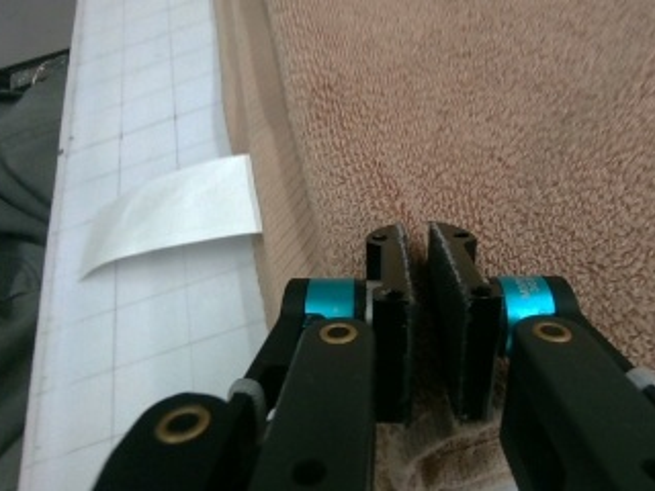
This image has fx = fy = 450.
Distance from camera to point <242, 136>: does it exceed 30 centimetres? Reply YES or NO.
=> NO
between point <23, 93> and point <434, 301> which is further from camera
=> point <23, 93>
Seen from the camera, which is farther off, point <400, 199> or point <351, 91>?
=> point <351, 91>
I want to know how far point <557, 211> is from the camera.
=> 11.7 centimetres
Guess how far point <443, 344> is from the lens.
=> 9.3 centimetres
